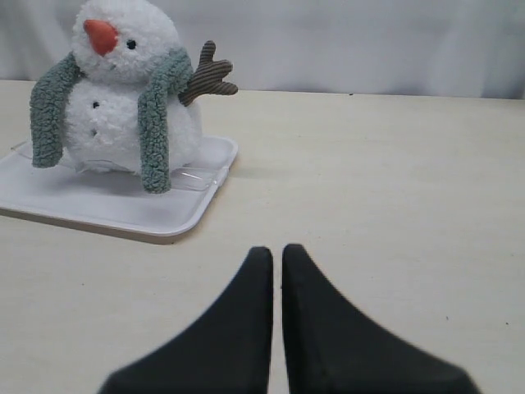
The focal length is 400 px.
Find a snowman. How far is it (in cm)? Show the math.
Pixel: (116, 104)
Edges: (86, 168), (174, 24)
Size in pixels = sqrt((174 - 86)^2 + (168 - 24)^2) = 169 px
Physical size ≈ 18.1 cm
Depth = focal length * physical size / size in pixels = 400 * 18.1 / 169 = 42.8 cm
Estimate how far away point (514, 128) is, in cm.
61.4
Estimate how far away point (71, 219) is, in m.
0.408
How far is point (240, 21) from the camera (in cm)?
65.5
